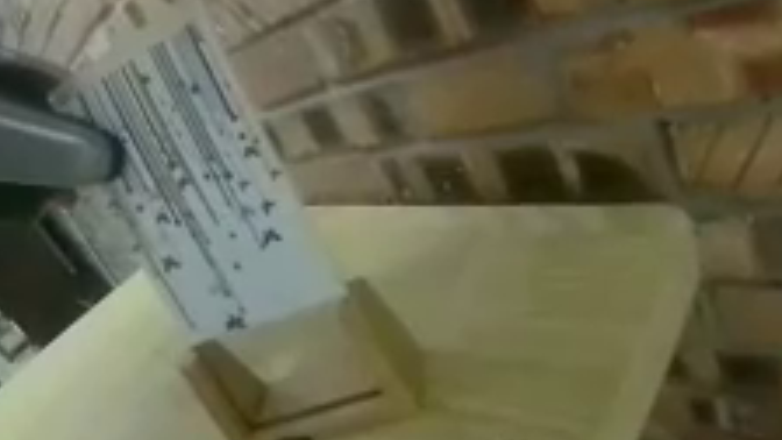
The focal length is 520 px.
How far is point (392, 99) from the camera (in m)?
0.383
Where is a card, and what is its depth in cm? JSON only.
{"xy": [186, 169], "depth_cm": 21.4}
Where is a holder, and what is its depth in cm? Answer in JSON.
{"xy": [312, 354], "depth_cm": 25.2}
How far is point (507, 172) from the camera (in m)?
0.359
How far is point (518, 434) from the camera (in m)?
0.200
